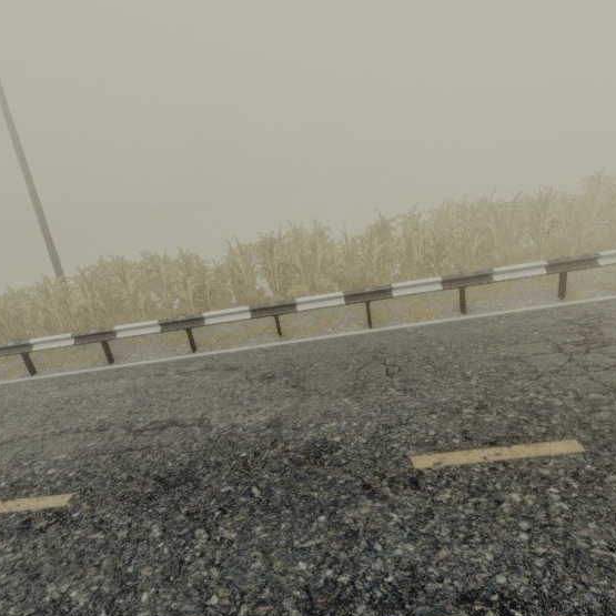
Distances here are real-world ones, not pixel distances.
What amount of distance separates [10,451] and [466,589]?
626 centimetres

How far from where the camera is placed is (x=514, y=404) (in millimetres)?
4725

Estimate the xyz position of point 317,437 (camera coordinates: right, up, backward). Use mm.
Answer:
(115, -1655, -4668)

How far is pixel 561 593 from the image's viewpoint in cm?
284

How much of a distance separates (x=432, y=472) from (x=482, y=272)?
4661 millimetres

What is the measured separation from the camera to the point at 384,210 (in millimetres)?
27052

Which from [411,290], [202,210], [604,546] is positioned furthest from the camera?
[202,210]

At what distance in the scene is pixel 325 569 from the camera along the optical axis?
320cm

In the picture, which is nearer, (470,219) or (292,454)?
(292,454)

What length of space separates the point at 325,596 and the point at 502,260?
9741 millimetres

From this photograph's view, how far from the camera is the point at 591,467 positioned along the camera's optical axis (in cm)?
375

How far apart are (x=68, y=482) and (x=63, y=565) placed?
125 centimetres

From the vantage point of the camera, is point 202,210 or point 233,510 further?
point 202,210

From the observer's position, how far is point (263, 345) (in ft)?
24.9

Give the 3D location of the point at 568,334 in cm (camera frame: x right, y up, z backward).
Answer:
(430, -42, -612)

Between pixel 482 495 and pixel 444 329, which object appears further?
pixel 444 329

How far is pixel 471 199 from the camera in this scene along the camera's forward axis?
24.9 metres

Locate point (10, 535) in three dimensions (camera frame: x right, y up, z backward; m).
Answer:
(-3.32, -2.53, -3.94)

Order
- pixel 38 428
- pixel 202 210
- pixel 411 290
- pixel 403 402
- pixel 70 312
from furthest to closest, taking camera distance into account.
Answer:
pixel 202 210, pixel 70 312, pixel 411 290, pixel 38 428, pixel 403 402
